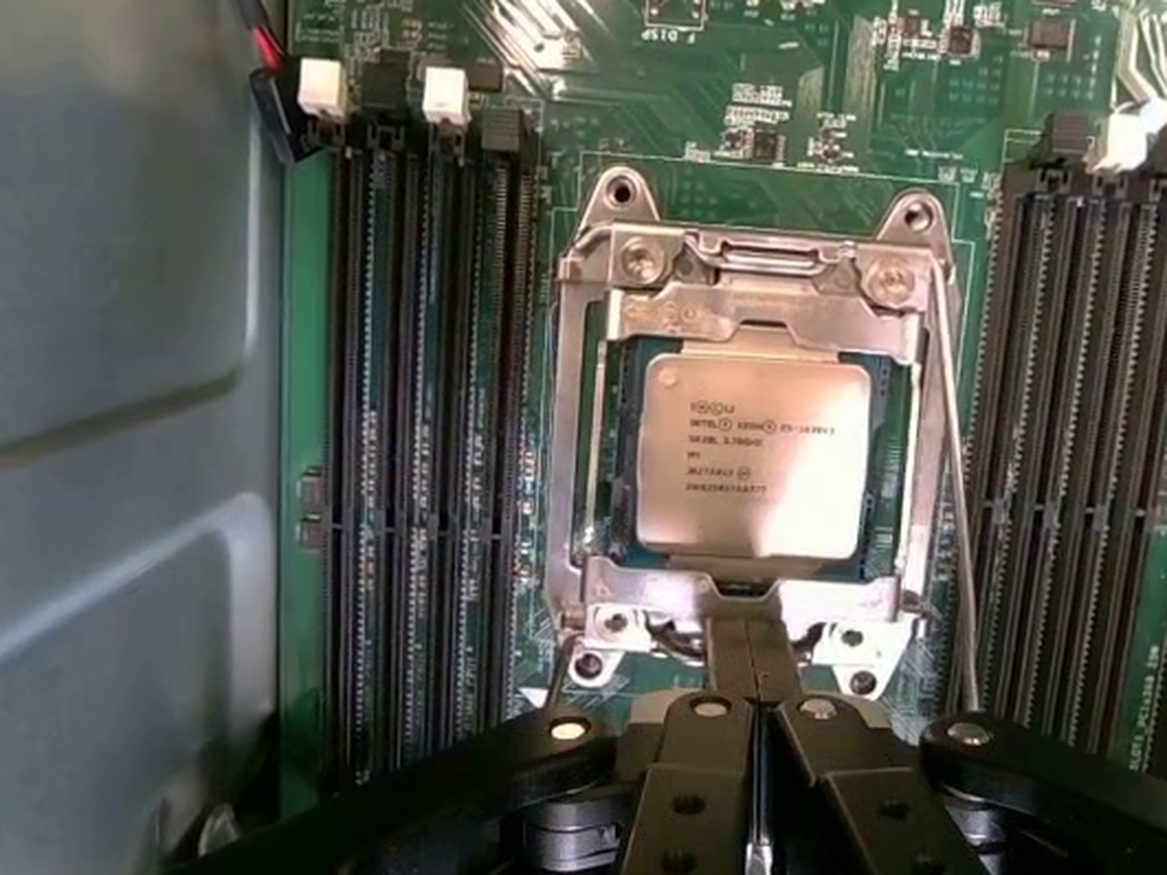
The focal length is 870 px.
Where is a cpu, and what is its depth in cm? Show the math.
Location: (750, 462)
Endpoints: (636, 448), (866, 462)
Size in pixels = √((866 - 636)² + (462 - 448)²) = 230 px
Real size ≈ 4.3 cm
Depth = focal length · real size / size in pixels = 870 · 4.3 / 230 = 16.3 cm
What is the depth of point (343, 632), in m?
0.170
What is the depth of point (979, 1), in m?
0.158
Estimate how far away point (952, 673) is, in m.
0.174
